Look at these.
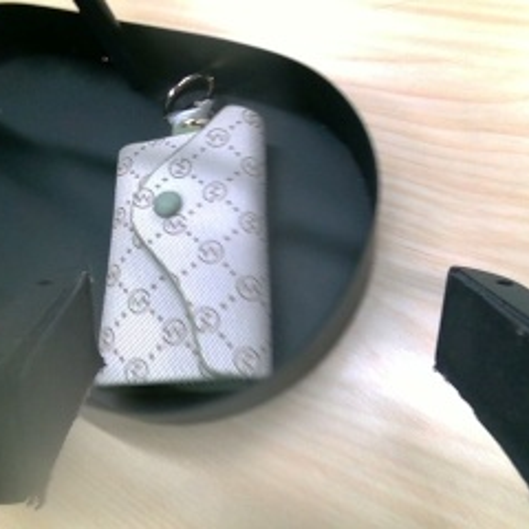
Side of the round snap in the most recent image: left.
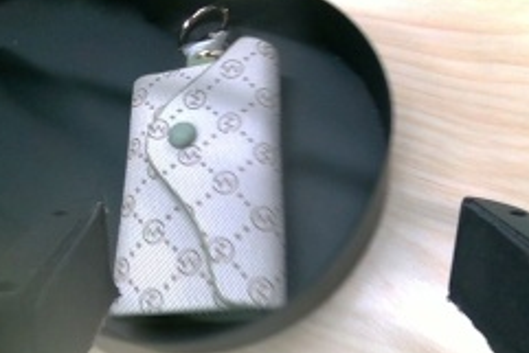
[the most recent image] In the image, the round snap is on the left.
